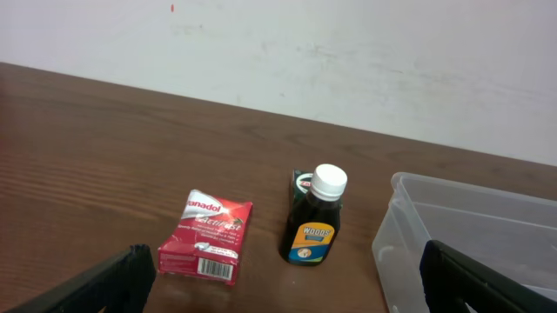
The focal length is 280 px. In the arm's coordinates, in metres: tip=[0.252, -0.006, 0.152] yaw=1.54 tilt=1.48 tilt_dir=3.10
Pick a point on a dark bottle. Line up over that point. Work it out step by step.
Dark bottle: pixel (314, 217)
Going straight down, the gripper lands: below the image
Error right in the image ≈ 0.052 m
Error up in the image ≈ 0.129 m
Image right, in the arm's axes = (cos(yaw), sin(yaw)) = (cos(1.54), sin(1.54)) = (0.031, 1.000)
Image up, in the arm's axes = (-sin(yaw), cos(yaw)) = (-1.000, 0.031)
Move = error right × image right + error up × image up = 0.052 × (0.031, 1.000) + 0.129 × (-1.000, 0.031) = (-0.127, 0.056) m
New position = tip + move = (0.252, -0.006) + (-0.127, 0.056) = (0.125, 0.050) m
Length of the move = √((-0.127)² + 0.056²) = 0.139 m
Lined up to begin with (within 0.02 m)? 0.139 ≥ 0.02, so no
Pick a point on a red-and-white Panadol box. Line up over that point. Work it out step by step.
Red-and-white Panadol box: pixel (200, 251)
Going straight down, the gripper lands: below the image
Error right in the image ≈ -0.042 m
Error up in the image ≈ 0.103 m
Image right, in the arm's axes = (cos(yaw), sin(yaw)) = (cos(1.54), sin(1.54)) = (0.031, 1.000)
Image up, in the arm's axes = (-sin(yaw), cos(yaw)) = (-1.000, 0.031)
Move = error right × image right + error up × image up = -0.042 × (0.031, 1.000) + 0.103 × (-1.000, 0.031) = (-0.104, -0.039) m
New position = tip + move = (0.252, -0.006) + (-0.104, -0.039) = (0.148, -0.045) m
Length of the move = √((-0.104)² + (-0.039)²) = 0.111 m
Lined up to begin with (within 0.02 m)? 0.111 ≥ 0.02, so no
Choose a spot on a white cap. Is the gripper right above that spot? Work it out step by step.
White cap: pixel (329, 178)
Going straight down, the gripper lands: below the image
Error right in the image ≈ 0.055 m
Error up in the image ≈ 0.137 m
Image right, in the arm's axes = (cos(yaw), sin(yaw)) = (cos(1.54), sin(1.54)) = (0.031, 1.000)
Image up, in the arm's axes = (-sin(yaw), cos(yaw)) = (-1.000, 0.031)
Move = error right × image right + error up × image up = 0.055 × (0.031, 1.000) + 0.137 × (-1.000, 0.031) = (-0.135, 0.059) m
New position = tip + move = (0.252, -0.006) + (-0.135, 0.059) = (0.117, 0.053) m
Length of the move = √((-0.135)² + 0.059²) = 0.147 m
Lined up (within 0.02 m)? 0.147 ≥ 0.02, so no
